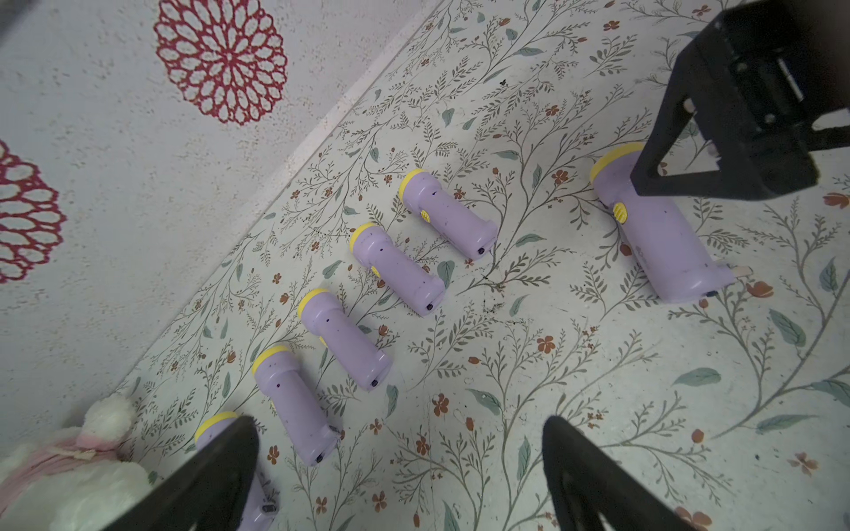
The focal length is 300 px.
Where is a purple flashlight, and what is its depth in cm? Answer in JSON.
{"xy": [314, 437], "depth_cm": 27.9}
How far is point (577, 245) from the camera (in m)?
0.272
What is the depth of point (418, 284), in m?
0.293
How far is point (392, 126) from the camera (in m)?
0.466
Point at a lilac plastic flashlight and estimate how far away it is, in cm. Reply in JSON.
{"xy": [470, 233], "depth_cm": 29.0}
